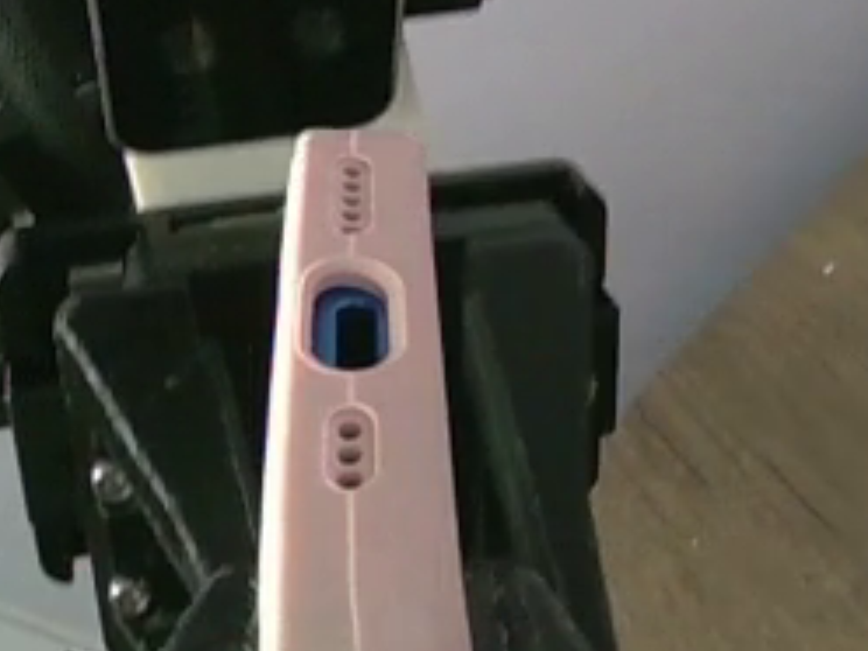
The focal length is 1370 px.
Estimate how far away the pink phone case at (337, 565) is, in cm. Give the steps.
Physical size ≈ 1.2 cm
Edge pixels: (263, 566), (459, 564)
Size in pixels = √((459 − 263)² + (566 − 564)²) = 196 px
Depth = focal length × physical size / size in pixels = 1370 × 1.2 / 196 = 8.4 cm
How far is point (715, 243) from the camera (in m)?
0.798
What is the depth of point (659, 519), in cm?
64.9
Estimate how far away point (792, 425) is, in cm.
61.6
